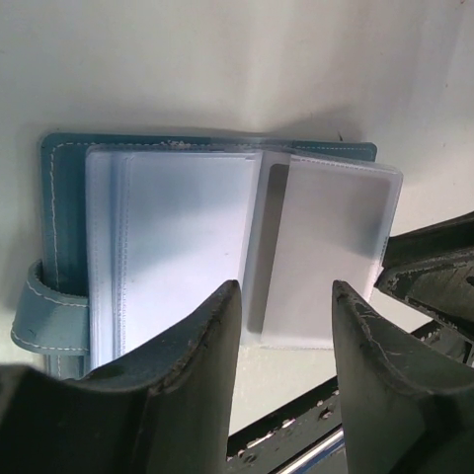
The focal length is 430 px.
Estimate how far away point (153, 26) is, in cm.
13.4
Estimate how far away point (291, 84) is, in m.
0.18
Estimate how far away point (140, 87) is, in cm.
13.8
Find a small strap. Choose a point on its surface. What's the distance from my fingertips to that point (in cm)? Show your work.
Where the fingertips would meet: pixel (285, 289), depth ≈ 14.9 cm
Small strap: pixel (50, 331), depth ≈ 13.2 cm
Ahead = object depth − fingertip depth = 13.2 − 14.9 = -1.7 cm
Right of the fingertips ≈ -7.3 cm
Down from the fingertips ≈ 1.1 cm
Straight-line distance = √(ahead² + right² + down²) = √((-1.7)² + (-7.3)² + 1.1²) = 7.6 cm
